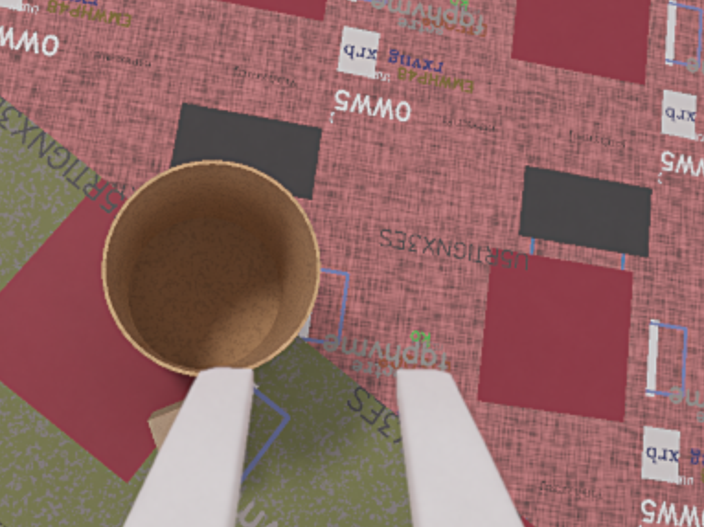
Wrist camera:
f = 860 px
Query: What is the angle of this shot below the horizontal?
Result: 77 degrees.
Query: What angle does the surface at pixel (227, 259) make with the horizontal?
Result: 0 degrees.
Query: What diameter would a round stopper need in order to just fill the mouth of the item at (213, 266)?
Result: 0.084 m.
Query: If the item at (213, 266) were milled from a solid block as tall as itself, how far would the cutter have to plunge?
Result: 0.135 m.
